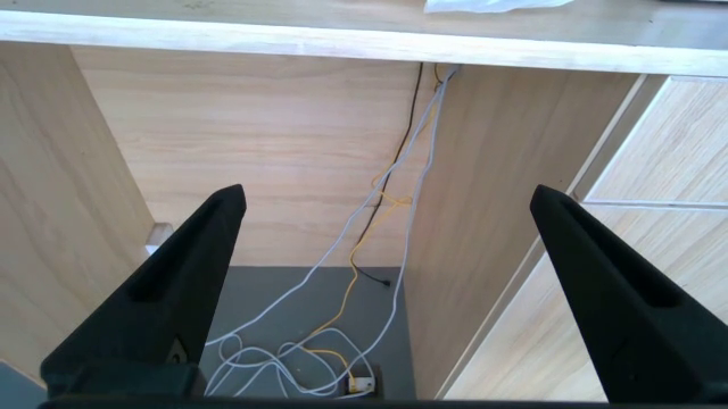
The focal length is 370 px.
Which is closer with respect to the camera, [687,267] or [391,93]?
[687,267]

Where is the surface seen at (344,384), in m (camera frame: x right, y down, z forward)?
(-0.043, 0.456, 1.026)

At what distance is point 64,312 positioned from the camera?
755 millimetres

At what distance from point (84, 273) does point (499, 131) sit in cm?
86.0

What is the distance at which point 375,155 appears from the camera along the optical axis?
0.910 m

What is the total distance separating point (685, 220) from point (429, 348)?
0.593 metres

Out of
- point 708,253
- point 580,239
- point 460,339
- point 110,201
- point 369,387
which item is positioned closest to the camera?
point 580,239

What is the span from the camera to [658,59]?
0.895 ft

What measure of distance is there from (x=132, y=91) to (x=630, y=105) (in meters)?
0.868

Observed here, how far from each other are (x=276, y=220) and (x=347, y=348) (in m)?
0.417

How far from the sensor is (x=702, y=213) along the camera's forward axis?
1.397 ft

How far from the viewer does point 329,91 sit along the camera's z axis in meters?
0.796

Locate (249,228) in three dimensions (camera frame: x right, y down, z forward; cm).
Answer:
(-32.4, 3.8, 111.1)

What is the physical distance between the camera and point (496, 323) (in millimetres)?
540

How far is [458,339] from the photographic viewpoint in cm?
69.4

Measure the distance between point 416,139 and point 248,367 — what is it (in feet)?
2.493

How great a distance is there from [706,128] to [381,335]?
3.036 ft

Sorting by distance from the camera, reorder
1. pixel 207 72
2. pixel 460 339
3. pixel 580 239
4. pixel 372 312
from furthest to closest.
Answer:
pixel 372 312, pixel 207 72, pixel 460 339, pixel 580 239

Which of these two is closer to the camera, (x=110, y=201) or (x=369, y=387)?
(x=110, y=201)

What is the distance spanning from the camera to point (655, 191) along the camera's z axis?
393 mm

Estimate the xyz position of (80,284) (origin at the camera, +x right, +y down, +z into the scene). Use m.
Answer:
(-0.585, 0.142, 0.793)

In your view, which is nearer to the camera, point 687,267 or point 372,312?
point 687,267

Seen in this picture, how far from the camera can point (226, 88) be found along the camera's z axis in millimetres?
791
